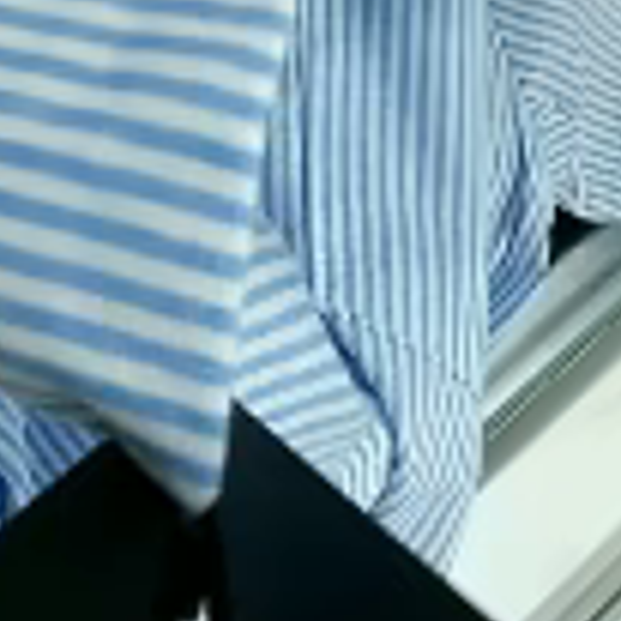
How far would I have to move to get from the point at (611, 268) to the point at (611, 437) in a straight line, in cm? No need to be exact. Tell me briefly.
The Euclidean distance from the point at (611, 268) to the point at (611, 437) measures 6 centimeters.
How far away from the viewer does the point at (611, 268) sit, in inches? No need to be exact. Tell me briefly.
The estimated depth of the point at (611, 268) from the camera is 19 inches.
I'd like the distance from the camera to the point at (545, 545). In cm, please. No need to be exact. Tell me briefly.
From where the picture was taken, the point at (545, 545) is about 50 centimeters away.
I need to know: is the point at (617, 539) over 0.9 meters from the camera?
No
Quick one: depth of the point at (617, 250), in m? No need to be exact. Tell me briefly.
The camera is separated from the point at (617, 250) by 0.49 meters.
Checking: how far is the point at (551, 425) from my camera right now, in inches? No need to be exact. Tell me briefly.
The point at (551, 425) appears at a camera distance of 19 inches.
